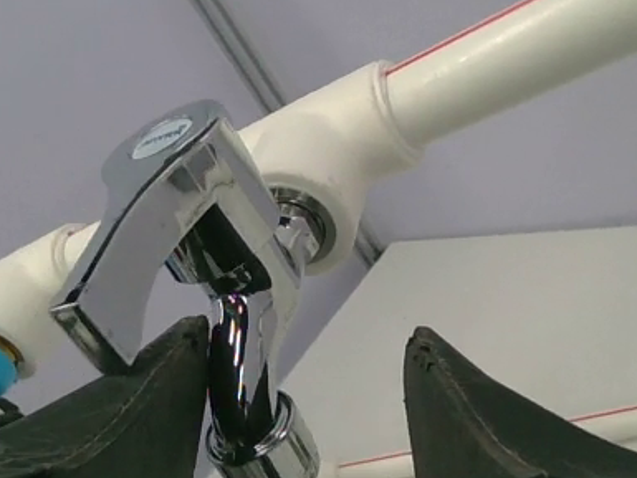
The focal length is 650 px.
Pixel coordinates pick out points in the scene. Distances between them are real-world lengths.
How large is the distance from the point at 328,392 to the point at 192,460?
637 millimetres

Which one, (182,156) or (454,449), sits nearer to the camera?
(454,449)

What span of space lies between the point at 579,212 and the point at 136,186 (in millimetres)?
686

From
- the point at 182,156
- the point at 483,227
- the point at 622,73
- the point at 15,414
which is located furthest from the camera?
the point at 483,227

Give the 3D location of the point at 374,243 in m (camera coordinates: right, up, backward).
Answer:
(0.085, -0.008, -0.992)

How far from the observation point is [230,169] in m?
0.135

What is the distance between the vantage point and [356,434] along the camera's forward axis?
0.668 metres

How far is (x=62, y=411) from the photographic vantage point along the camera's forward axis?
0.302ft

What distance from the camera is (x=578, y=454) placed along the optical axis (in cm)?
7.6

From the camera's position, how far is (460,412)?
0.093m

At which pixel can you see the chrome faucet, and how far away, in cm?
[167,197], 12.1 cm

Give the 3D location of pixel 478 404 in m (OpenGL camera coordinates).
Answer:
(0.024, -0.025, -0.095)

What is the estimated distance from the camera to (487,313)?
70.7 centimetres

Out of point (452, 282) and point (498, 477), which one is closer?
point (498, 477)

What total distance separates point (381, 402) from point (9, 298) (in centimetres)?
49.8

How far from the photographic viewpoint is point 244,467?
0.451 ft

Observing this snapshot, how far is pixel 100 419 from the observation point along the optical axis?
0.088 metres

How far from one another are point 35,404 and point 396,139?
2.103 ft
